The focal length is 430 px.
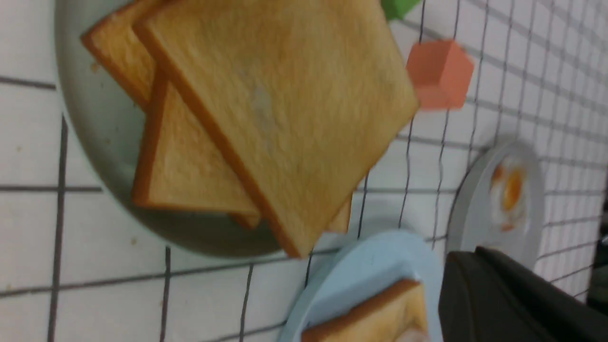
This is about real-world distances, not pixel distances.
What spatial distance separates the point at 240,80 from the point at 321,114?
0.148ft

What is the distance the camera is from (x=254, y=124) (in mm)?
174

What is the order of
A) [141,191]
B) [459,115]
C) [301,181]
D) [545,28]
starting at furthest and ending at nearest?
[545,28]
[459,115]
[301,181]
[141,191]

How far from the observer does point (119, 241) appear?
0.19m

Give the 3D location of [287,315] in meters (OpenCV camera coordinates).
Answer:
(-0.012, 0.087, 0.267)

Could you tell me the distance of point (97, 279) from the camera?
18.9cm

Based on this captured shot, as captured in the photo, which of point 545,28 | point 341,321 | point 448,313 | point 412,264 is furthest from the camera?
point 545,28

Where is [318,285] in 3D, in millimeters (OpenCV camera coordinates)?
(8, 68, 267)

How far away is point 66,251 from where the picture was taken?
0.589 feet

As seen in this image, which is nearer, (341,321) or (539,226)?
(341,321)

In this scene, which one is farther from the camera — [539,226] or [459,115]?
[539,226]

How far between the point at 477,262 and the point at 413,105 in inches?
6.01

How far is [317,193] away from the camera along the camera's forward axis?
20.0 cm

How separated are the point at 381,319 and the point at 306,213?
146mm

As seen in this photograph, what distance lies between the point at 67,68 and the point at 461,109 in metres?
0.32

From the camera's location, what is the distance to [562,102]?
0.54 metres

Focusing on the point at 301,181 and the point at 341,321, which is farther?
the point at 341,321

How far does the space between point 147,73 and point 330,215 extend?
10.3cm

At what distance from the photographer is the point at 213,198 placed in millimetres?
186

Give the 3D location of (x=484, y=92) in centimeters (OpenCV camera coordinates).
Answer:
(16.9, -7.9, 40.7)

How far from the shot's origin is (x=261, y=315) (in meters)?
0.25

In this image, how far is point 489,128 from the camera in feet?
1.38

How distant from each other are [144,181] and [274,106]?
0.06 m
